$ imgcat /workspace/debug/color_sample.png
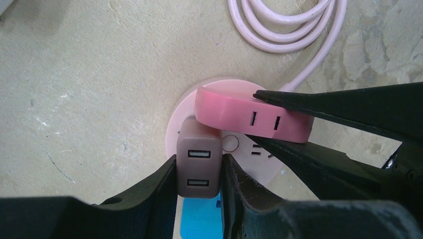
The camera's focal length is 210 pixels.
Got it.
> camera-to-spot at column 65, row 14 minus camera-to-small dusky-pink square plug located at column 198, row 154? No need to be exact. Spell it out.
Four centimetres
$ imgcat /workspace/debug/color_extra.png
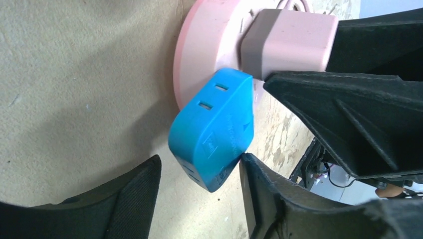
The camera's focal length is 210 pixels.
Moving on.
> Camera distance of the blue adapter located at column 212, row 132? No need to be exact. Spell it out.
Nine centimetres
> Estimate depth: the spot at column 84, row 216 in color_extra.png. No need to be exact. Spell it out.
Six centimetres
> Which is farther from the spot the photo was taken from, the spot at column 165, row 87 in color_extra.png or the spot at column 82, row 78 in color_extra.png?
The spot at column 165, row 87 in color_extra.png
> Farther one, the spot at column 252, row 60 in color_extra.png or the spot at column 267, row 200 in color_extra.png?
The spot at column 252, row 60 in color_extra.png
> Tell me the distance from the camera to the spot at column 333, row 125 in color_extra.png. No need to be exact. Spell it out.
Twelve centimetres
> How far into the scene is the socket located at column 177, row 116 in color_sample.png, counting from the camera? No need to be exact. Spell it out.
Sixteen centimetres
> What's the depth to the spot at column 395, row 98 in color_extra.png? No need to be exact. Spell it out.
Nine centimetres
